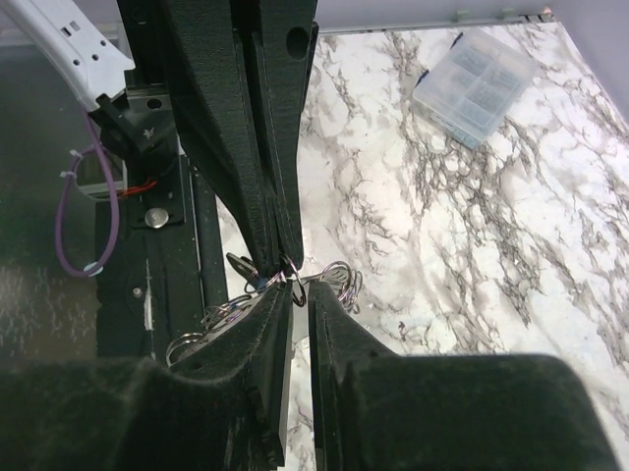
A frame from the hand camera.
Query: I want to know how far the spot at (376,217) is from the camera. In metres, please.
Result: I'd say 0.546 metres.
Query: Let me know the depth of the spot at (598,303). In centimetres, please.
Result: Approximately 52.8 centimetres.
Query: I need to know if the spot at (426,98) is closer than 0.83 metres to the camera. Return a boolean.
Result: True
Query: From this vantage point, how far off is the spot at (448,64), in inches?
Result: I'd estimate 24.5 inches.
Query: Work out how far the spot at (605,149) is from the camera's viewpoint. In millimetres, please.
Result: Roughly 639 millimetres from the viewpoint.
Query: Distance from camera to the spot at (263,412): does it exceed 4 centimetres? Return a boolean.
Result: True
